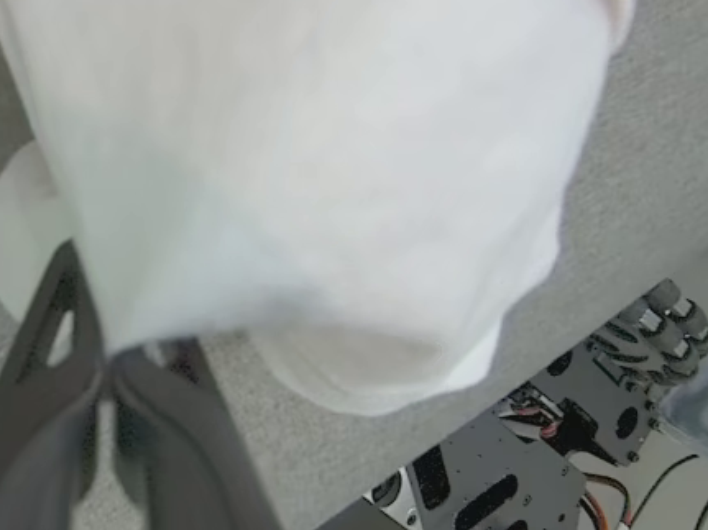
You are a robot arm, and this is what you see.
From where the camera is, is the white sleeve seen at x=294, y=132 the more distant one compared to point x=682, y=0? Yes or no? -> No.
From where the camera is, is point x=707, y=12 the more distant one compared to point x=276, y=28? Yes or no? -> Yes.
From where the camera is, is point x=202, y=168 the more distant one compared to point x=674, y=81? Yes or no? -> No.
Point x=373, y=168: less than 20 centimetres from camera? Yes or no? -> Yes.
Point x=682, y=0 from the white sleeve seen at x=294, y=132, distance? Give it in cm. -> 18.4 centimetres.
Please give distance of point x=276, y=28 from point x=707, y=12. Give it in cm. -> 19.5 centimetres.
Quick one: depth of point x=209, y=225? Give it in cm. -> 8.2 centimetres.
